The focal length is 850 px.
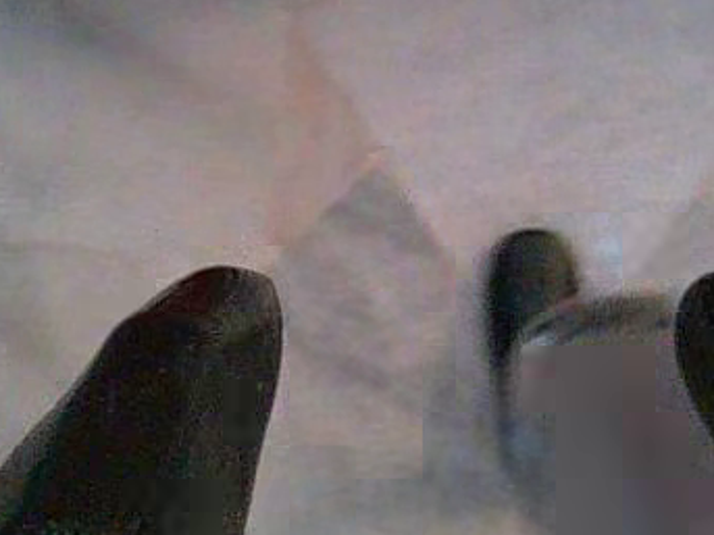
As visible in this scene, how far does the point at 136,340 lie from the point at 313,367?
573mm

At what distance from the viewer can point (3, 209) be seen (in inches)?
26.92

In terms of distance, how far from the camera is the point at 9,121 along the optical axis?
0.677 m

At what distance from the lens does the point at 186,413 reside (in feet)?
0.228

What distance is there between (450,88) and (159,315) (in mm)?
553

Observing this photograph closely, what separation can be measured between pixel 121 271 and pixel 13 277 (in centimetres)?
9.0

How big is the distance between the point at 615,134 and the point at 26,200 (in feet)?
1.494

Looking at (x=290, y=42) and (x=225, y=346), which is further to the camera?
(x=290, y=42)

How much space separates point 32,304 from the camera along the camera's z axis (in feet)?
2.250

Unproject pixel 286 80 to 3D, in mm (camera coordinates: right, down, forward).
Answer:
(-52, -141, 633)

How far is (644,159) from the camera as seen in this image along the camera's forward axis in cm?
59.5

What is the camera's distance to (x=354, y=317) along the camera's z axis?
2.095ft

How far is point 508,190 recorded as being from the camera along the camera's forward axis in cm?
61.1

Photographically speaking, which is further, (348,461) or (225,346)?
(348,461)

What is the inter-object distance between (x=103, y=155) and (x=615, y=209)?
391 millimetres

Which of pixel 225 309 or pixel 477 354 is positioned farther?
pixel 477 354

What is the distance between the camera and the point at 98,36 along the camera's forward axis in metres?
0.657

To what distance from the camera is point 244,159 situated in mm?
644

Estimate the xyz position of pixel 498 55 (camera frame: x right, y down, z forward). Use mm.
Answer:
(104, -156, 605)

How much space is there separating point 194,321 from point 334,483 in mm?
593

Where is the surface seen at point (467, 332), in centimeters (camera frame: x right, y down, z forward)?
(8.2, 4.7, 62.4)
